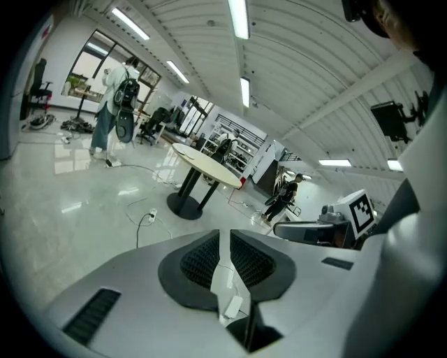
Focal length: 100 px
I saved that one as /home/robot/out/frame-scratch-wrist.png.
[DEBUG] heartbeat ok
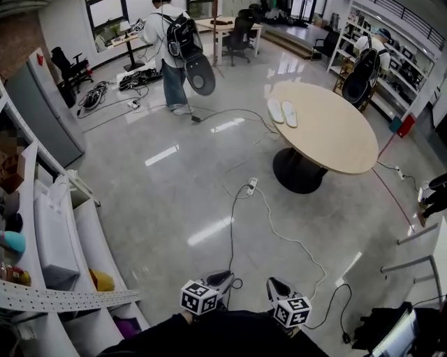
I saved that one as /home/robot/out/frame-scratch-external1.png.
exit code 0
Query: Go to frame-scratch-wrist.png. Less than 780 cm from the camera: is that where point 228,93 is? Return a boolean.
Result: true
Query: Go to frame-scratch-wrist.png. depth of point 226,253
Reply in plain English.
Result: 114 cm or so.
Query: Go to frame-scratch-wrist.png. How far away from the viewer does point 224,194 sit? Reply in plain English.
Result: About 287 cm from the camera.
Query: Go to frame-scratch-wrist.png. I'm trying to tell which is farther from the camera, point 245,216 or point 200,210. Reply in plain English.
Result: The farther one is point 245,216.
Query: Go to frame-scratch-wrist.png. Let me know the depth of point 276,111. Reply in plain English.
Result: 267 cm.
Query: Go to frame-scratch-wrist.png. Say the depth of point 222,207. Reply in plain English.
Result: Around 214 cm.
